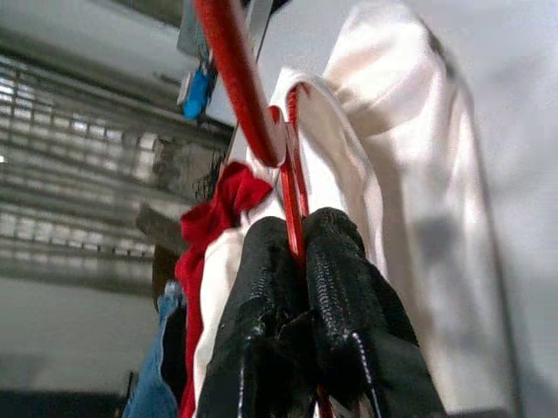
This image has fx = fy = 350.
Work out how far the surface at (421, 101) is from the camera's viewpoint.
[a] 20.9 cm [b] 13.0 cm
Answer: a
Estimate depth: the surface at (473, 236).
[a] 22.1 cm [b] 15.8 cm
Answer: b
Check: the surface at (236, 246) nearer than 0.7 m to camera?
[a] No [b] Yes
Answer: b
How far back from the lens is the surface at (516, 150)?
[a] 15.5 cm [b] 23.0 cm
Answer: a
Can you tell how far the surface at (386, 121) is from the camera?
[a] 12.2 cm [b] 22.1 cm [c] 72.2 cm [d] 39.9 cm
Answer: b
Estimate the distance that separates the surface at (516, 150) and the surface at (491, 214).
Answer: 3.1 cm.
